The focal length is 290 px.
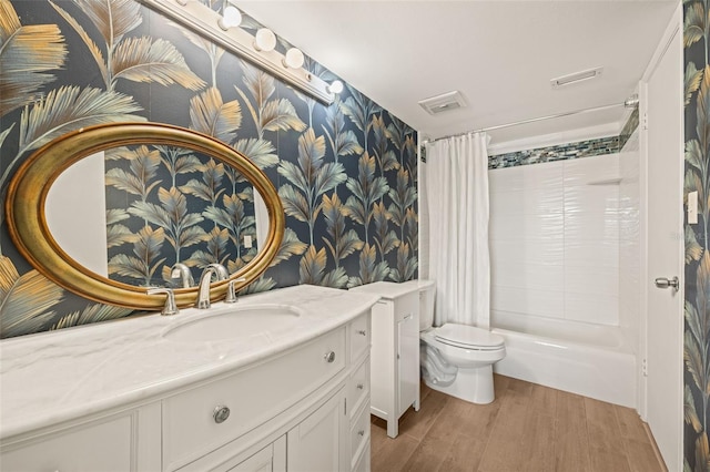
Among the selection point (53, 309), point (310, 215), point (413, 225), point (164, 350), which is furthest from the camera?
point (413, 225)

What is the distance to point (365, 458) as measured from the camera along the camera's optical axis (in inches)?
48.9

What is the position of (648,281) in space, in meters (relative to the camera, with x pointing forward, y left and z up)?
(1.71, -1.74, -0.27)

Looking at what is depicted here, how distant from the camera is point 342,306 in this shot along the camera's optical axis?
3.59ft

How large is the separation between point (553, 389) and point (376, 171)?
2.14 metres

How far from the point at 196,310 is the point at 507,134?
3.03m

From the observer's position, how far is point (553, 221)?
2.86 meters

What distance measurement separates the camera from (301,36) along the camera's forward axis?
1506 millimetres

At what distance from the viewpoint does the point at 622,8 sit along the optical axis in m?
1.30

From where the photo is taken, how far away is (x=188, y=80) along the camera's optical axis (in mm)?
1128

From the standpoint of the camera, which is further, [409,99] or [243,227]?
[409,99]

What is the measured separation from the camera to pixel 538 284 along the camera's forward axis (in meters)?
2.93

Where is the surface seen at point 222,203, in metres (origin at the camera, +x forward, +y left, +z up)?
(1.24, 0.57, 0.14)

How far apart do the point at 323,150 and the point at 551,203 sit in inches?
96.0

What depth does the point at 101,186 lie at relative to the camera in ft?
3.02

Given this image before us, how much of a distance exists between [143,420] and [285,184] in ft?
3.71

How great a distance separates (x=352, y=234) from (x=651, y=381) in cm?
196

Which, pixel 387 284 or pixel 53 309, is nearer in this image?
pixel 53 309

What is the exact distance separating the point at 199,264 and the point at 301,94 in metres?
1.04

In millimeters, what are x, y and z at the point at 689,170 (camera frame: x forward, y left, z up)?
(1188, -1379, 272)

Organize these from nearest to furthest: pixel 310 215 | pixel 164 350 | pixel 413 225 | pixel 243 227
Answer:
pixel 164 350 → pixel 243 227 → pixel 310 215 → pixel 413 225

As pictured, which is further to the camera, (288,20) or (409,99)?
(409,99)

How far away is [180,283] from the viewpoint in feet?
3.54
